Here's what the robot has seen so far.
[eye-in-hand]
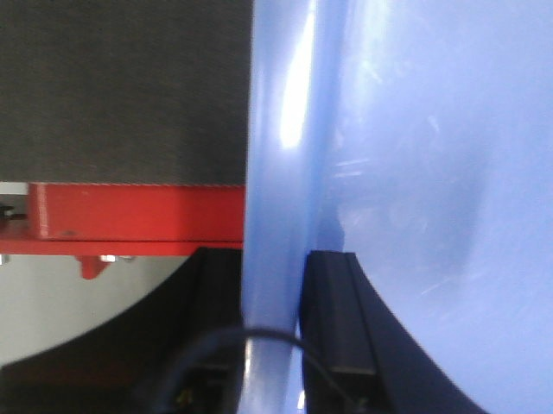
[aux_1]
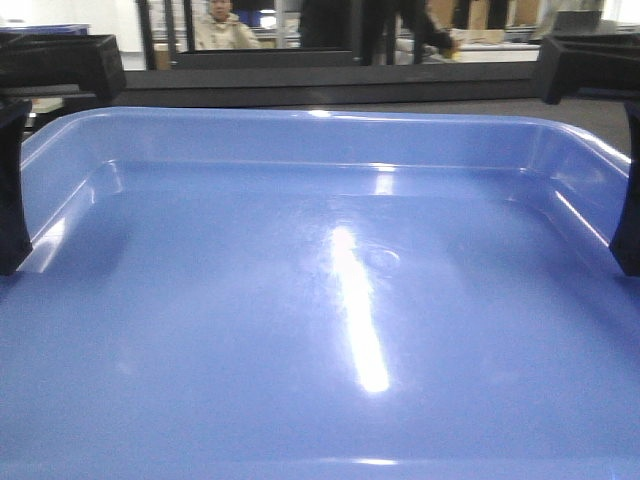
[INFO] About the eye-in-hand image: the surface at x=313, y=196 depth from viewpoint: 14.3 centimetres
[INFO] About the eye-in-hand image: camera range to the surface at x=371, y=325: 8.0 centimetres
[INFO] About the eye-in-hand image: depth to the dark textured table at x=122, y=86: 23.3 centimetres
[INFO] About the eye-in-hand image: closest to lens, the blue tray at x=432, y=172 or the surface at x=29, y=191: the blue tray at x=432, y=172
